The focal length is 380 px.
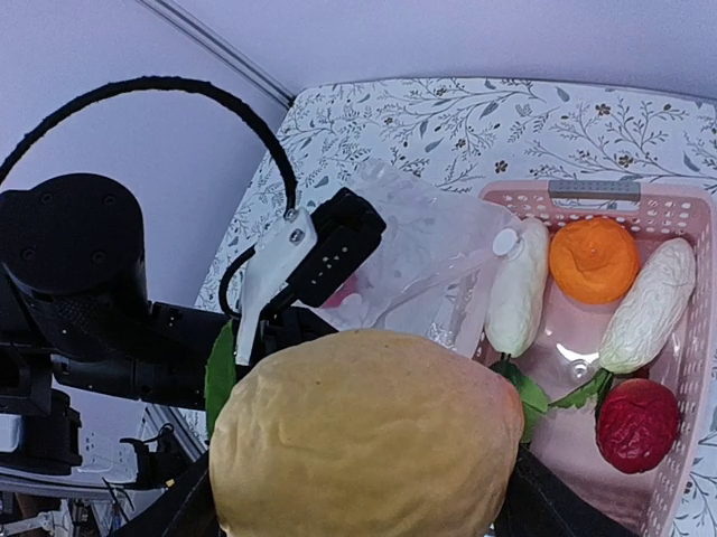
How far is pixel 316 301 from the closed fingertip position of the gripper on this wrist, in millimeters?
93

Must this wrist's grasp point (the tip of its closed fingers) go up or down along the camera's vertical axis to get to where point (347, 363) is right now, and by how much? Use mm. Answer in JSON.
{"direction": "up", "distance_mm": 32}

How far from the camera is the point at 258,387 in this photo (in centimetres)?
7.6

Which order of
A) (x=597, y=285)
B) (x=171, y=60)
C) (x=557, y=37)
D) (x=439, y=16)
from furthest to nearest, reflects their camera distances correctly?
(x=171, y=60) > (x=439, y=16) > (x=557, y=37) > (x=597, y=285)

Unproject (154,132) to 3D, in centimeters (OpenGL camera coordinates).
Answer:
(-39.3, 25.6, -62.6)

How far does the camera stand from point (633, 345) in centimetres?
23.8

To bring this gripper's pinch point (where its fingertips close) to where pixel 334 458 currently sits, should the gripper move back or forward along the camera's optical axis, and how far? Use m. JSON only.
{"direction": "back", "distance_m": 0.029}

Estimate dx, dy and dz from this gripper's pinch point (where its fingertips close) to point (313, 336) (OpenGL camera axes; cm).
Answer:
(-2.7, 1.5, -11.0)

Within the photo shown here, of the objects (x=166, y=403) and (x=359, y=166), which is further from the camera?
(x=359, y=166)

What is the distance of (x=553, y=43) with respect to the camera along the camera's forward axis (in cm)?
36.0

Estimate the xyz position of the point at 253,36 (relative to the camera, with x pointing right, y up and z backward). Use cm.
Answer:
(-20.0, 43.3, -61.0)

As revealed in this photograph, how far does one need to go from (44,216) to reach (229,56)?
712 mm

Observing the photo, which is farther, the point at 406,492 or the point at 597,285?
the point at 597,285

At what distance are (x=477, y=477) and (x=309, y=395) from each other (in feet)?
0.12

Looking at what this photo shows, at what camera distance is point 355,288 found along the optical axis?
487mm

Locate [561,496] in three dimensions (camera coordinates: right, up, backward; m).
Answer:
(0.041, -0.047, -0.060)

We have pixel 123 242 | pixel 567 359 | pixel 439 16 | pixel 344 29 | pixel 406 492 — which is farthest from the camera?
pixel 344 29

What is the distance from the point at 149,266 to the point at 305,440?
29.31 inches

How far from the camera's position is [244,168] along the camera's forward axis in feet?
2.59

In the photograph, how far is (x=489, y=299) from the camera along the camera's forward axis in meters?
0.32

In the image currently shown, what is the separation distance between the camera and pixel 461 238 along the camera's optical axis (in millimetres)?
419

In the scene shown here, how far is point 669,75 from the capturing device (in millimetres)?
295

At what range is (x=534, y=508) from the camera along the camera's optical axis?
0.06 m

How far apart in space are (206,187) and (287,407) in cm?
75.6

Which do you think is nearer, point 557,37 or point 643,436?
point 643,436

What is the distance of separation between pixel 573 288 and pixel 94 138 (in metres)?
0.75

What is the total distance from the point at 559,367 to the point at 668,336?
106mm
